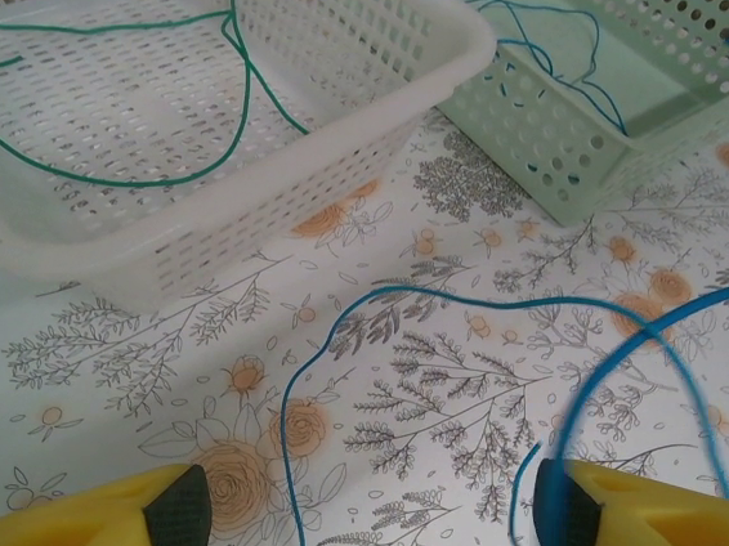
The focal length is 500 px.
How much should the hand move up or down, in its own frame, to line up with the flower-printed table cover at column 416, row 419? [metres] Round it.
down by 0.09 m

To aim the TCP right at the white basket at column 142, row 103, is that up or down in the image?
up

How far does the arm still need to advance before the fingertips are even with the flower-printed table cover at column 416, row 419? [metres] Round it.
0.14 m

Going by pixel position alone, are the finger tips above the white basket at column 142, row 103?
no

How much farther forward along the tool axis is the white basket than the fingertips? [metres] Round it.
0.30 m

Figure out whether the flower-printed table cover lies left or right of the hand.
right

